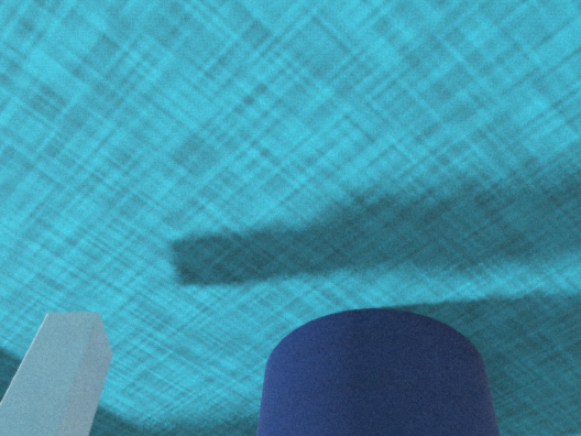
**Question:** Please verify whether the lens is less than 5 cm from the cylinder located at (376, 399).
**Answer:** no

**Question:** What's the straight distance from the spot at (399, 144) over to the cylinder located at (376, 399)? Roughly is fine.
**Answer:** 5 cm

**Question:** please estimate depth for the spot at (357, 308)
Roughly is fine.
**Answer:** 13 cm

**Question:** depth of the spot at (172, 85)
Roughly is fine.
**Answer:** 10 cm

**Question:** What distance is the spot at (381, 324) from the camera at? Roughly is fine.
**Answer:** 13 cm

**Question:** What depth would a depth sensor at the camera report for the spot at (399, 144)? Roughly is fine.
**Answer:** 11 cm

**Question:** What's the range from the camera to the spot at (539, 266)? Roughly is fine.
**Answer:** 12 cm

